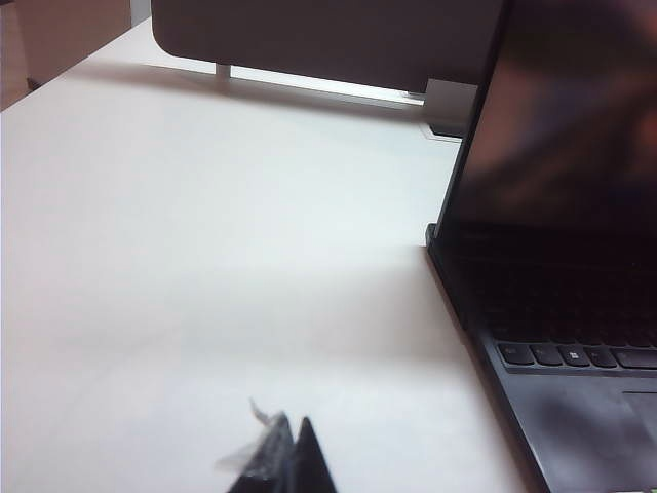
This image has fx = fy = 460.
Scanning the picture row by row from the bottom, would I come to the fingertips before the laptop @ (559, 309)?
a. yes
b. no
a
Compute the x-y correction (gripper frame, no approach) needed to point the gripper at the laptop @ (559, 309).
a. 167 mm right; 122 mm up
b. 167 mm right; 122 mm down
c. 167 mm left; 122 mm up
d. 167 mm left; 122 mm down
b
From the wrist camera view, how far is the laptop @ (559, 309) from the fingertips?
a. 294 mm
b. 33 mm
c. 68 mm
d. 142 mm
a
